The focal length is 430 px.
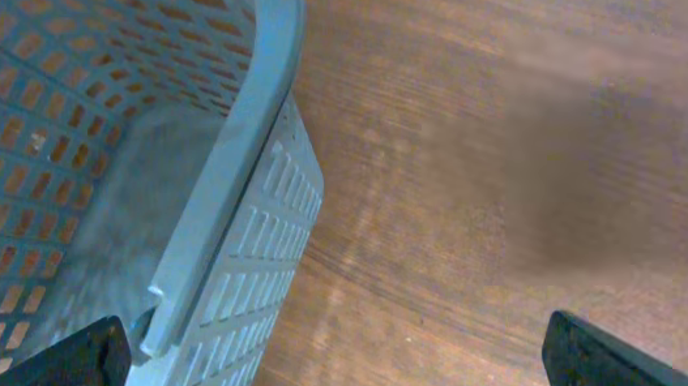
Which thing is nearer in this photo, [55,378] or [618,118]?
[55,378]

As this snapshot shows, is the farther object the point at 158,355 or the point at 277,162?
the point at 277,162

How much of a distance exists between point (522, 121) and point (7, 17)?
0.437 meters

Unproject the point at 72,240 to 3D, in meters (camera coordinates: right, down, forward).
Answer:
(-0.276, 0.048, 0.425)

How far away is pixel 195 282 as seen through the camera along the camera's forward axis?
0.469ft

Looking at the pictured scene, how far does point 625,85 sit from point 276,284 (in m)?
0.377

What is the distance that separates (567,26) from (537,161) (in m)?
0.147

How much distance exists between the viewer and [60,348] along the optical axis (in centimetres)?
7.6

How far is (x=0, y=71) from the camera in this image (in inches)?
12.38

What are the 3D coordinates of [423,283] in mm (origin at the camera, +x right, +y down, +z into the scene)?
(75, 85, 401)

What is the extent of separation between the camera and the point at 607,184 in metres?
0.390

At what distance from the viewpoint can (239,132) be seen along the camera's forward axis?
147 millimetres

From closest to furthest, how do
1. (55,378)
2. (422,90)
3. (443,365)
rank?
(55,378) < (443,365) < (422,90)

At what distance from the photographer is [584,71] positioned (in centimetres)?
41.5

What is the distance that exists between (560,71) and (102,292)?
50.9cm

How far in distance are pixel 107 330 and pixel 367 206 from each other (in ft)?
1.135

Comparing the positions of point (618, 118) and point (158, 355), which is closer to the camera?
point (158, 355)

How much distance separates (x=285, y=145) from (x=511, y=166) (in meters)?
0.255

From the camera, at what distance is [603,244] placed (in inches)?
14.95

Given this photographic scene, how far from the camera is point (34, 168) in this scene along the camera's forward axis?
0.365m

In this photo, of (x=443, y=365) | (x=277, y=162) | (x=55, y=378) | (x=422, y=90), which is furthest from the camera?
(x=422, y=90)

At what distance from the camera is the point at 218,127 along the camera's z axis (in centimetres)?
43.5

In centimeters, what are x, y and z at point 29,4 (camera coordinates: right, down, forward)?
(-22.5, -13.5, 29.6)
